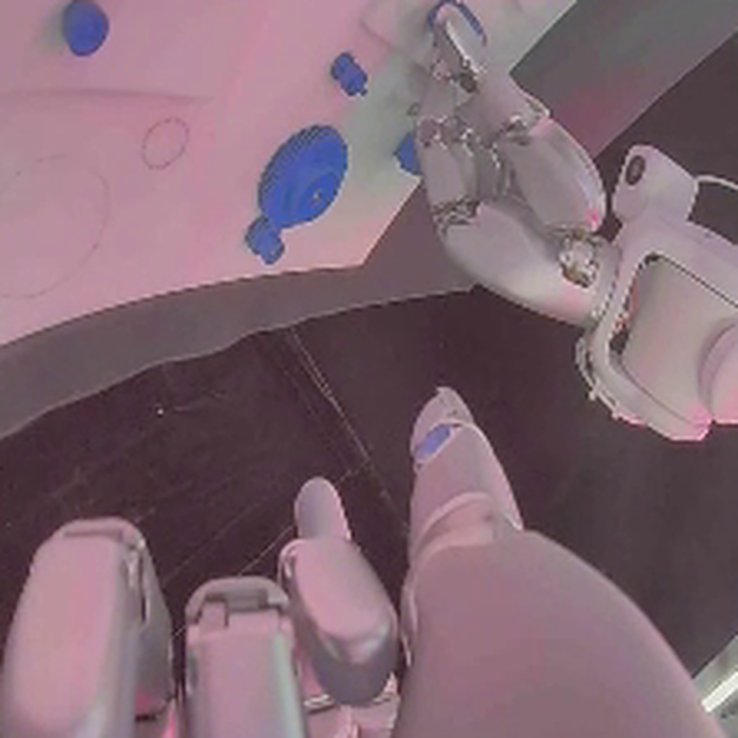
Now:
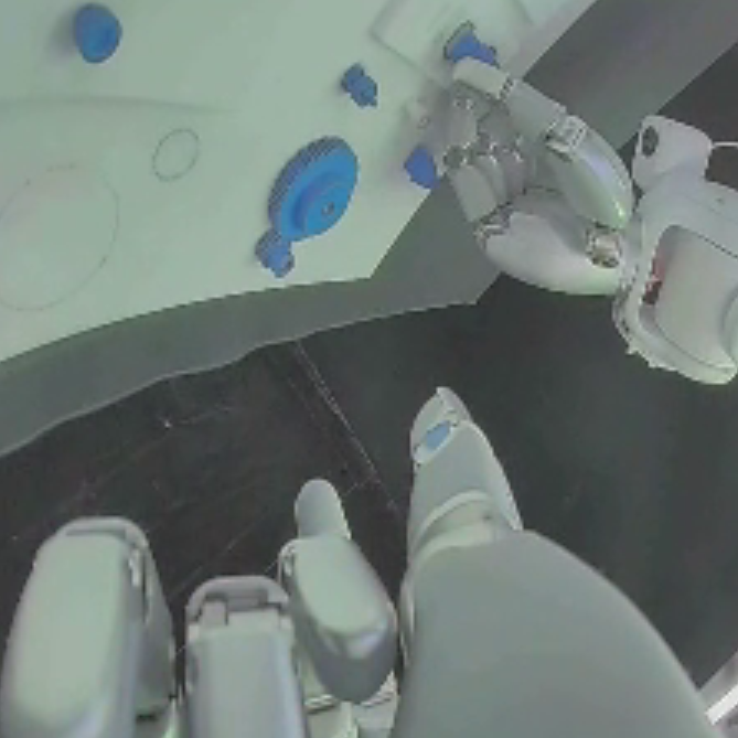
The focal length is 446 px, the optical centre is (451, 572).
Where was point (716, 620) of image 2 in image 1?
[709, 611]
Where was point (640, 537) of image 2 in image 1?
[633, 527]
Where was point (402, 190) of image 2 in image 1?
[392, 177]
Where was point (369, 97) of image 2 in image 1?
[358, 85]
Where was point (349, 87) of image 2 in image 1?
[338, 76]
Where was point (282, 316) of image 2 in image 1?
[274, 302]
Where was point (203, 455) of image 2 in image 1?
[196, 441]
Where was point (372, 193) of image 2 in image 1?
[362, 180]
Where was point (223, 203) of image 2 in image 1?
[213, 191]
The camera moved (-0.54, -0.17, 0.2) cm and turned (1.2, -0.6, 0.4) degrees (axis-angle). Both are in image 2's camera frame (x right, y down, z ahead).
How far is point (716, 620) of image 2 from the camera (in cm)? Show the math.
Match in image 1: (709, 611)
Lens distortion: too large to triangulate
Estimated depth ≈ 113.2 cm
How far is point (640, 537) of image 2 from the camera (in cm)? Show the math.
Match in image 1: (633, 527)
Lens distortion: too large to triangulate
Estimated depth ≈ 108.5 cm
